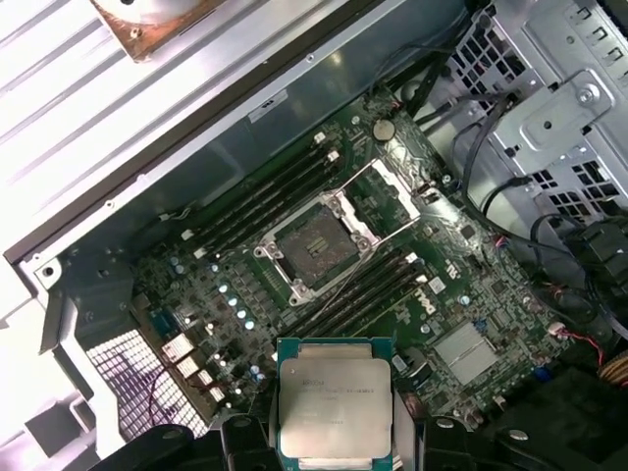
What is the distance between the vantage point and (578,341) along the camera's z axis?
0.355 metres

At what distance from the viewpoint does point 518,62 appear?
0.294 metres

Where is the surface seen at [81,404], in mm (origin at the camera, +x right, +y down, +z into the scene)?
(-204, 147, 341)

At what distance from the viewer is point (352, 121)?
363 mm

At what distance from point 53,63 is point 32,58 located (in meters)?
0.021

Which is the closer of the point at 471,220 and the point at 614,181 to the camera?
the point at 614,181

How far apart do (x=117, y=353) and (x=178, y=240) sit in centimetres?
11.7

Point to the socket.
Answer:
[315, 240]

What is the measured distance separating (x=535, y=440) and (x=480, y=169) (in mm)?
318

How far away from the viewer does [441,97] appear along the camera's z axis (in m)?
0.384

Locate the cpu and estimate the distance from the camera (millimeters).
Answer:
(337, 402), 147 millimeters

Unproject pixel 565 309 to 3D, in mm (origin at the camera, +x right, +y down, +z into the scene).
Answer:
(236, 65, 359)

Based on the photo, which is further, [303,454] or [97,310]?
[97,310]

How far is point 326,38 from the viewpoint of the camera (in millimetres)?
214

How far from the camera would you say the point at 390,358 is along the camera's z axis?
15.6cm

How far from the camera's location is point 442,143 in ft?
1.240

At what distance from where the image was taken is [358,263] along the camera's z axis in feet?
1.177

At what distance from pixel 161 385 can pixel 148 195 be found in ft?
0.499

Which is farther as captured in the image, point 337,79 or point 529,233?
point 529,233
